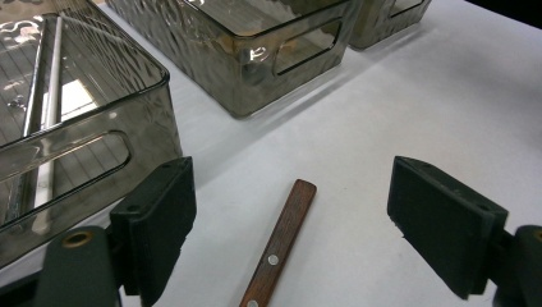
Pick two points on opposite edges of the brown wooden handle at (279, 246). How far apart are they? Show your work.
True size ≈ 1.4 cm
Endpoints: (268, 241), (289, 250)
Size in the image = √((289 - 268)² + (250 - 241)²) = 23 px
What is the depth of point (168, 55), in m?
0.27
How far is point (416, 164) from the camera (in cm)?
8.9
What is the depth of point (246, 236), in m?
0.18
